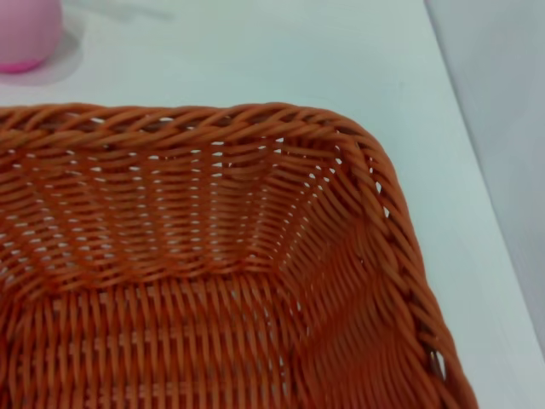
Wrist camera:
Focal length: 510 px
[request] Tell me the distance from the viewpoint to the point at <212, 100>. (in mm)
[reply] 351 mm from the camera.
